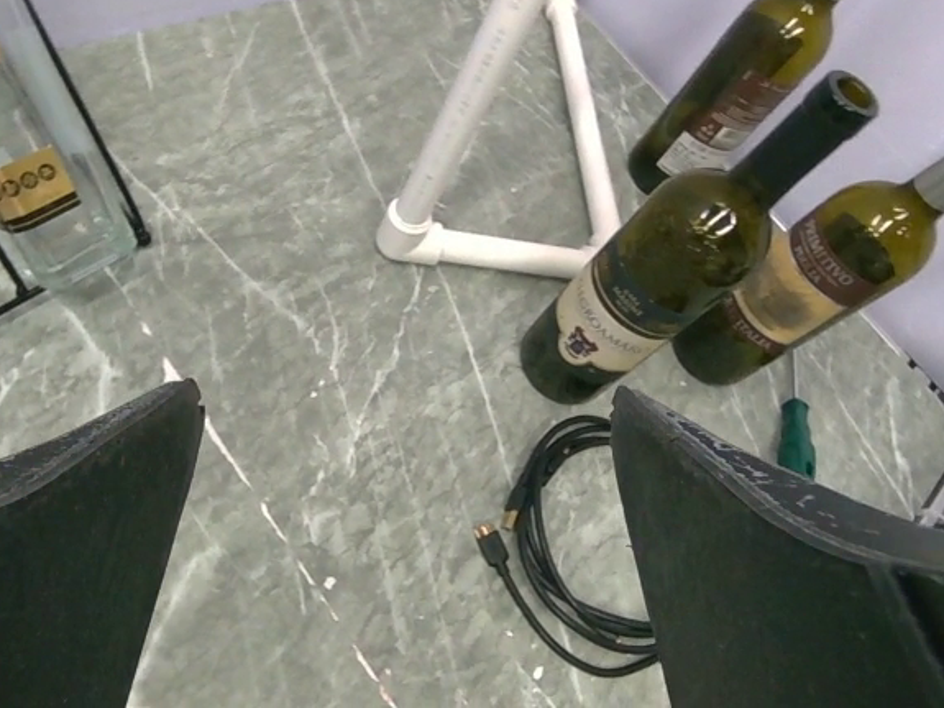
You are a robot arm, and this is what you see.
- the green wine bottle located at [857, 247] L/R of the jaws: right
- the green wine bottle located at [857, 247] forward separation from fingertips along the approach axis (mm): 242
